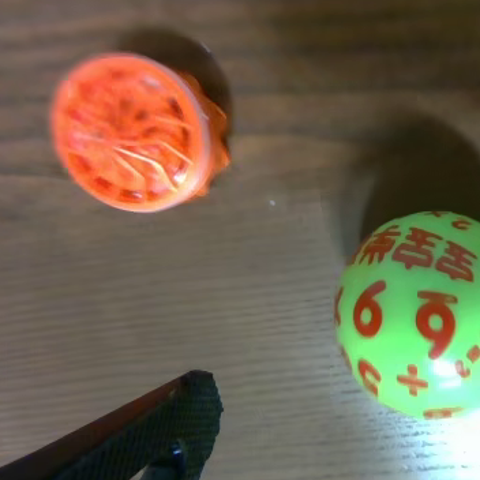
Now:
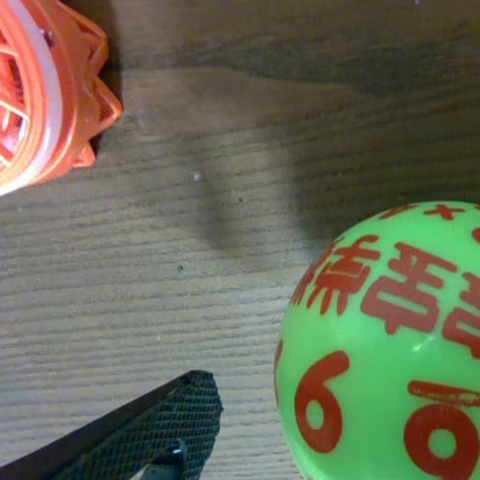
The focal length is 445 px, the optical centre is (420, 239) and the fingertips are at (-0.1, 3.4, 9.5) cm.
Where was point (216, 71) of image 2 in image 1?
[292, 137]
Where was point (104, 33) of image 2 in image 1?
[225, 115]
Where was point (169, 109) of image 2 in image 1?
[259, 160]
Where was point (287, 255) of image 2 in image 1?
[329, 257]
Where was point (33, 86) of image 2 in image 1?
[198, 145]
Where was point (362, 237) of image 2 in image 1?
[389, 227]
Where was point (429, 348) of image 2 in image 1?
[428, 274]
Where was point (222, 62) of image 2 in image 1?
[297, 131]
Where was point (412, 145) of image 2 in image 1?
[410, 184]
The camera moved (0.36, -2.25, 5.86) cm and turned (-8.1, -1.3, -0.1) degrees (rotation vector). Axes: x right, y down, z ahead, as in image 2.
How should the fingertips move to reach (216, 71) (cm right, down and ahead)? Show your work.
Match in image 1: (292, 137)
Lens distortion: small
Without the rotation = (292, 137) rotated by (8.1, 1.3, 0.1) degrees = (298, 69)
Shift in x = 298 - 216 = 82 px
Pixels from centre = 298 - 420 = -122 px
Depth = (focal length * move right - pixels from centre * move ahead) / shift = (445 * 0.36 - (-122) * 5.86) / 82 = (160.2 - (-714.92)) / 82 = 875.12 / 82 = 10.7 cm
Right of the camera = (x - centre x) * depth / focal length = (216 - 420) * 10.7 / 445 = -4.9 cm
Down from the camera = (y - centre y) * depth / focal length = (71 - 239) * 10.7 / 445 = -4.0 cm
Offset = (right, down, depth) - fingertips = (-4.9, -4.0, 10.7) - (-0.1, 3.4, 9.5) = (-4.8, -7.4, 1.2) cm
Between the fingers? no
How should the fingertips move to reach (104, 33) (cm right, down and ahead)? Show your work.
Match in image 1: (225, 115)
Lens distortion: small
Without the rotation = (225, 115) rotated by (8.1, 1.3, 0.1) degrees = (228, 45)
Shift in x = 228 - 104 = 124 px
Pixels from centre = 228 - 420 = -192 px
Depth = (focal length * move right - pixels from centre * move ahead) / shift = (445 * 0.36 - (-192) * 5.86) / 124 = (160.2 - (-1125.12)) / 124 = 1285.32 / 124 = 10.4 cm
Right of the camera = (x - centre x) * depth / focal length = (104 - 420) * 10.4 / 445 = -7.4 cm
Down from the camera = (y - centre y) * depth / focal length = (33 - 239) * 10.4 / 445 = -4.8 cm
Offset = (right, down, depth) - fingertips = (-7.4, -4.8, 10.4) - (-0.1, 3.4, 9.5) = (-7.3, -8.2, 0.9) cm
Between the fingers? no
